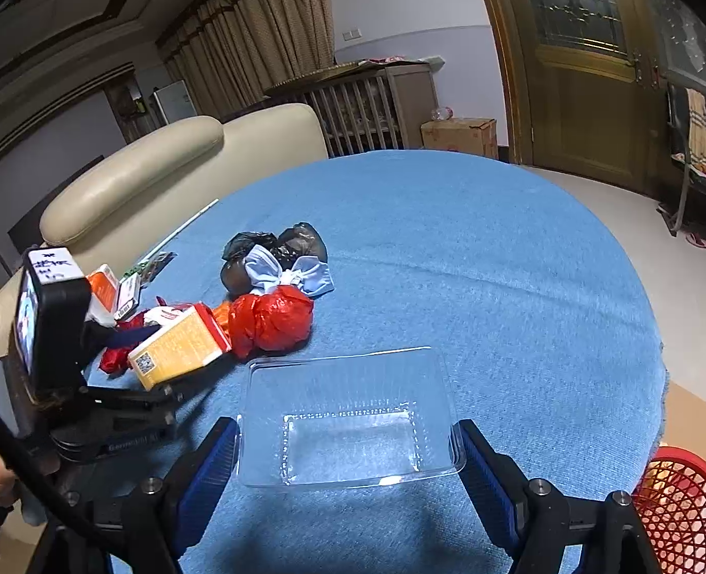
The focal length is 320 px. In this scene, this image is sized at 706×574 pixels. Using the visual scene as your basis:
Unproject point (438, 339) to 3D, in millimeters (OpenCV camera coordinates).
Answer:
(64, 38, 230)

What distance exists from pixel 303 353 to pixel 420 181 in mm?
362

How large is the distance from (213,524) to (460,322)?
0.232 metres

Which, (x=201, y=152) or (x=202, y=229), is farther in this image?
(x=201, y=152)

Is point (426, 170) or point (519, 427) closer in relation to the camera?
point (519, 427)

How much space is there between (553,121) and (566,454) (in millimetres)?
2487

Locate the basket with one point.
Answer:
[682,533]

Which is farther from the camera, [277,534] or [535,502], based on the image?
[277,534]

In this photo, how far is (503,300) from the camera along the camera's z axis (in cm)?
24.5

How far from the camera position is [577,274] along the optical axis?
0.814ft

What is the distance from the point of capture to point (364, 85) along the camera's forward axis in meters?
1.773

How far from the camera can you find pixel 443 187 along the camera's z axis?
1.483ft

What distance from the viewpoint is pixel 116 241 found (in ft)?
1.874

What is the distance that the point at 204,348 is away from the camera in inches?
8.64

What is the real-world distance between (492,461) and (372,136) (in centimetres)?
222.8

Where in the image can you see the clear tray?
(352, 424)

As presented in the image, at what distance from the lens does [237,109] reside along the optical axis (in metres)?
3.201

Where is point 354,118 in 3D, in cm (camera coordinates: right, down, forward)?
(2.2, -117.0, 197.4)

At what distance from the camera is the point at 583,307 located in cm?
21.6
